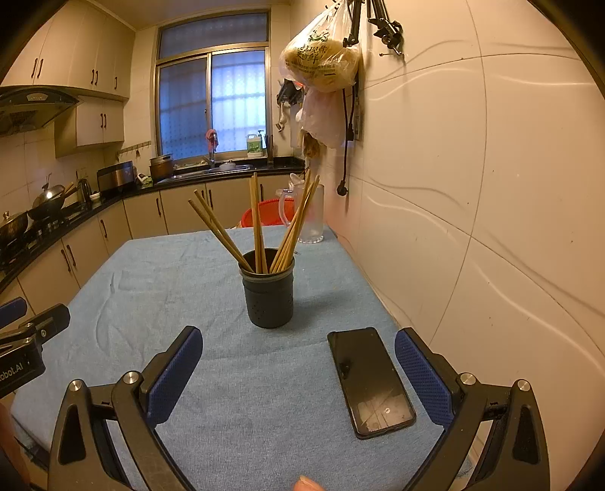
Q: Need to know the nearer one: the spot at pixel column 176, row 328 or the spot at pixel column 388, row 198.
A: The spot at pixel column 176, row 328
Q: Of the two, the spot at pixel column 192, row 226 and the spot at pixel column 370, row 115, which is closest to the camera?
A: The spot at pixel column 370, row 115
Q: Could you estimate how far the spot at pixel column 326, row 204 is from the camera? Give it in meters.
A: 1.106 m
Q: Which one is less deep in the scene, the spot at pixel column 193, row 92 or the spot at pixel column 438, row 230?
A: The spot at pixel column 438, row 230
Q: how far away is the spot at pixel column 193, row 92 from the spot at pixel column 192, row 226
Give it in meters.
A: 1.382 m
